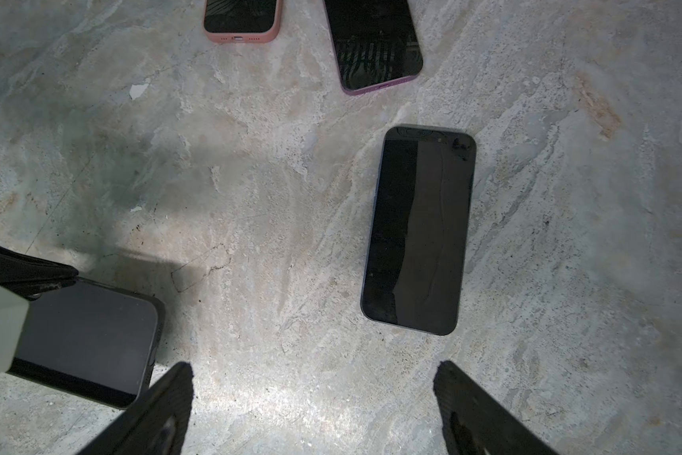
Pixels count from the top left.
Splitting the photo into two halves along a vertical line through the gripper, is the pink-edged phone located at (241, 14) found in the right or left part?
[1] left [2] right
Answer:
1
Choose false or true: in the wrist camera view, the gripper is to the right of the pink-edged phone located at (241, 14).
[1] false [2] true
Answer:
2
